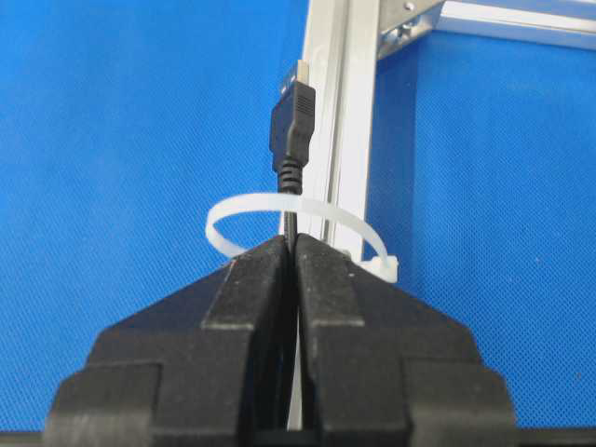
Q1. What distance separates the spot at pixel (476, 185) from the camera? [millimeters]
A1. around 243 millimeters

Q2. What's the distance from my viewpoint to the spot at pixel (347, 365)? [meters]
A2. around 0.081 meters

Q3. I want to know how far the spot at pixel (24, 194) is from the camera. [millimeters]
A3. around 230 millimeters

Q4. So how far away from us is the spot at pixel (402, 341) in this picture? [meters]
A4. around 0.087 meters

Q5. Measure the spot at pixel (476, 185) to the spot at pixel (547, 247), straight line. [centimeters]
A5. around 3.6 centimeters

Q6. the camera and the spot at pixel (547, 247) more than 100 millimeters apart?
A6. yes

